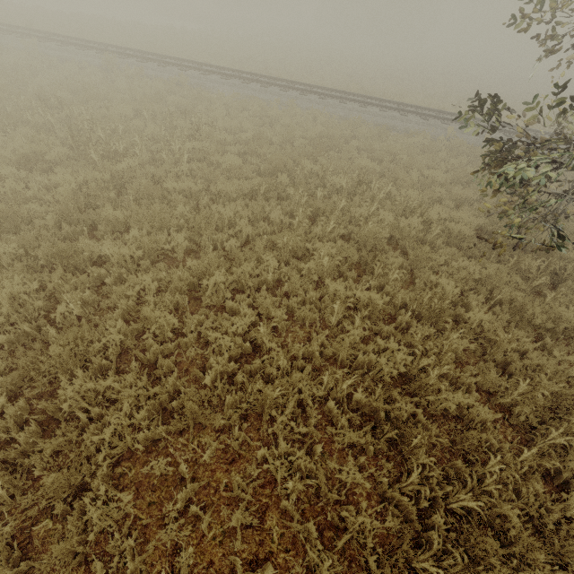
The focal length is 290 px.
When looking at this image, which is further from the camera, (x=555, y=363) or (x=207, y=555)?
(x=555, y=363)

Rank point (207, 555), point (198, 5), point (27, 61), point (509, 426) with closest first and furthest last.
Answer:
point (207, 555) < point (509, 426) < point (27, 61) < point (198, 5)

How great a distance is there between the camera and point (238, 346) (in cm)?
453

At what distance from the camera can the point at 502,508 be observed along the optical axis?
127 inches

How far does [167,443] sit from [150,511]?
0.69 m

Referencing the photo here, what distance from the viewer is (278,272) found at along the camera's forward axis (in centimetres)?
591

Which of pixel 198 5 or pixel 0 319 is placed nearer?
pixel 0 319

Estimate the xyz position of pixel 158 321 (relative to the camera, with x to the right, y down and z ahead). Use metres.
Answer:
(-2.00, 0.54, 4.45)

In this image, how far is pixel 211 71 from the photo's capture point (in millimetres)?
15883

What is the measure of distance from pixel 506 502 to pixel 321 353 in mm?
2775

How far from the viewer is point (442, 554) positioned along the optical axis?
9.76ft

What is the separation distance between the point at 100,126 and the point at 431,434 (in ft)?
37.1

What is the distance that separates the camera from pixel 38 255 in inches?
211

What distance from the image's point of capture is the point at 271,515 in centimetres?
330

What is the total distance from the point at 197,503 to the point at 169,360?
186 cm

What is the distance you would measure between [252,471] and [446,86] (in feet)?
109

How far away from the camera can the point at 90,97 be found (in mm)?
11258

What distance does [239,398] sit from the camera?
3945 mm

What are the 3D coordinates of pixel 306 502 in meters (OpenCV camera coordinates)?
(0.23, 2.57, 3.42)

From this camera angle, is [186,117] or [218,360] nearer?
[218,360]

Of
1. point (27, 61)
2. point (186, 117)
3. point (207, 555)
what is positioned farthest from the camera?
point (27, 61)

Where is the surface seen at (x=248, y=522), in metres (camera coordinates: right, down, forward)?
(-0.43, 2.65, 3.23)
